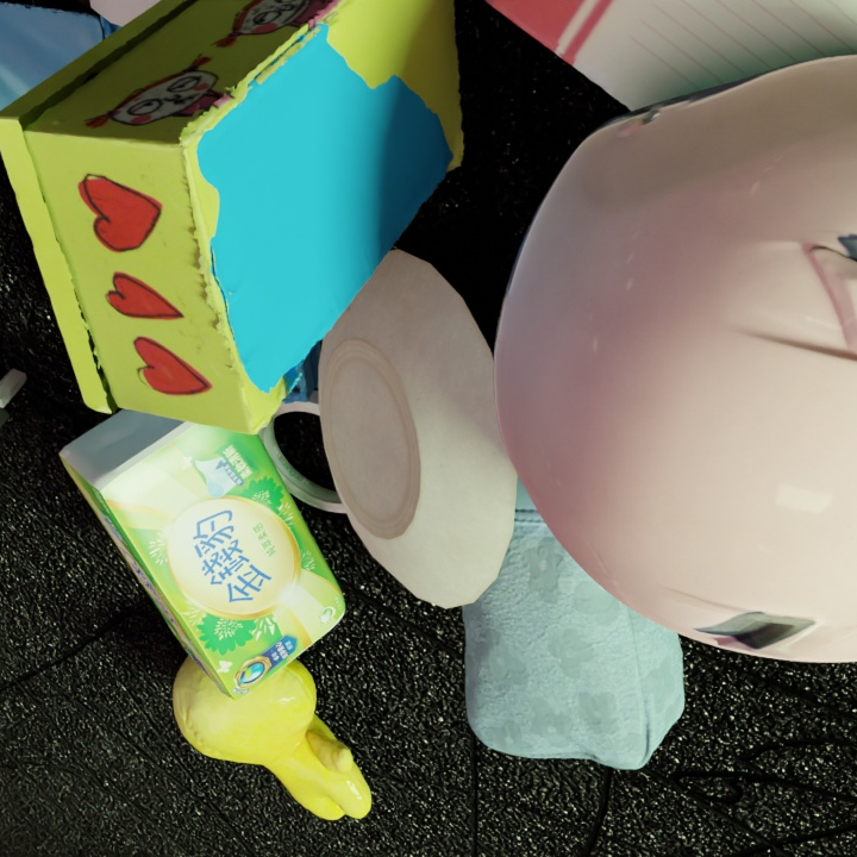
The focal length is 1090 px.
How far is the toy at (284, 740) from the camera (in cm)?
87.8
